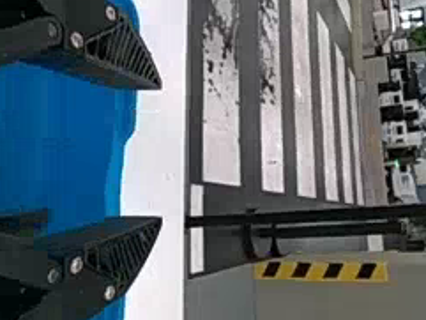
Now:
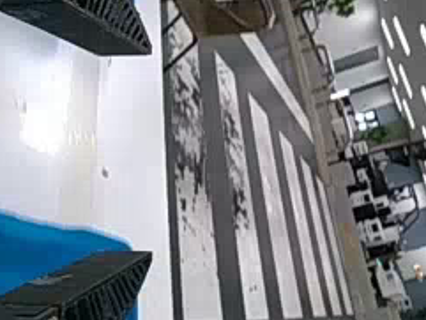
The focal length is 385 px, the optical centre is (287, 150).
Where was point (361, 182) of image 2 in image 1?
[394, 82]
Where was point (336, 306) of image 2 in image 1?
[349, 195]
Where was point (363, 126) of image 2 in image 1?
[406, 25]
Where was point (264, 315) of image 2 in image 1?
[279, 188]
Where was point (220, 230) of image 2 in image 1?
[245, 101]
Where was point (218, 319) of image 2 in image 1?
[235, 181]
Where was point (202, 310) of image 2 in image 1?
[221, 171]
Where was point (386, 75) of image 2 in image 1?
out of view
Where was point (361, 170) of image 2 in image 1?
[396, 70]
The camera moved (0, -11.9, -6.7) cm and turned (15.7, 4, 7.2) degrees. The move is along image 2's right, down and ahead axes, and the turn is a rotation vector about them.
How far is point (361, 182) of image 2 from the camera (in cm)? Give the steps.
Match in image 1: (394, 82)
Lens distortion: small
Corrected for the turn = (394, 82) rotated by (-15.7, -4, -7.2) degrees = (362, 177)
Disparity in y = 177 - 182 = -5 px, too small to triangulate
Depth by eye: about 968.1 cm
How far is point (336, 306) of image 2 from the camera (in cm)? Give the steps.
Match in image 1: (349, 195)
Lens distortion: small
Corrected for the turn = (349, 195) rotated by (-15.7, -4, -7.2) degrees = (337, 300)
Disparity in y = 300 - 306 = -6 px, too small to triangulate
Depth by eye: about 508.3 cm
